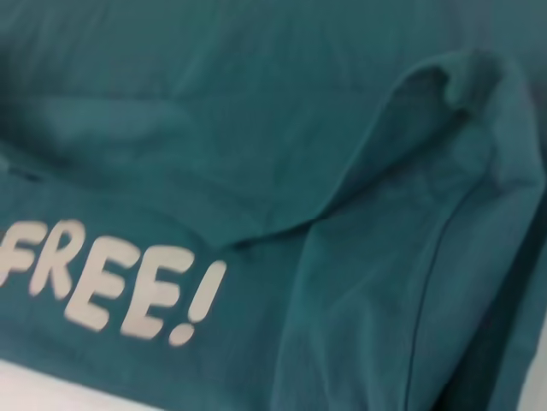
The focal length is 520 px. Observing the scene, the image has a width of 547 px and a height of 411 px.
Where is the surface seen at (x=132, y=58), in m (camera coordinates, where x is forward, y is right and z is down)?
(0.382, -0.107, -0.109)

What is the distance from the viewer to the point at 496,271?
23.9 cm

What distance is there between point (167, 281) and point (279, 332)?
7.6 cm

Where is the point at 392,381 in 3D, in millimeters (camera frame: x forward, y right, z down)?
(233, 51, 78)

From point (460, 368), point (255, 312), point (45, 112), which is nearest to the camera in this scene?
point (460, 368)

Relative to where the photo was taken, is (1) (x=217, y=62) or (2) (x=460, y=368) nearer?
(2) (x=460, y=368)

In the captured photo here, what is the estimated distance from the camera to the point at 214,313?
28.2 cm

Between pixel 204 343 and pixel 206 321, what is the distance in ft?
0.039

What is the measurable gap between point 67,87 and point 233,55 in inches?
5.43

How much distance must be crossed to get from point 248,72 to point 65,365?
21.0 cm

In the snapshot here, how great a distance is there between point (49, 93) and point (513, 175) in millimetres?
329

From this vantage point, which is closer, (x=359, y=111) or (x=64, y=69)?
(x=359, y=111)

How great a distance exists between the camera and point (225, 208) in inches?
12.03

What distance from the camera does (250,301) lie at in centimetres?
27.8

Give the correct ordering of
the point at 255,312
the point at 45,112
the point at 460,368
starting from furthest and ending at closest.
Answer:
the point at 45,112, the point at 255,312, the point at 460,368

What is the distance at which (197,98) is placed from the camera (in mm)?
342

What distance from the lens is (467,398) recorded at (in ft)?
0.757

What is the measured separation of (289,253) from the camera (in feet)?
0.933

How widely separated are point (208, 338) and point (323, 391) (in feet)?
0.227

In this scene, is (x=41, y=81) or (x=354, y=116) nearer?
(x=354, y=116)

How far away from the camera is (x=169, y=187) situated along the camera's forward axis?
0.327m

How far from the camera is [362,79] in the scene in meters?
0.305

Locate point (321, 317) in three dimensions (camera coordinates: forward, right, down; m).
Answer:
(0.256, 0.021, 0.054)
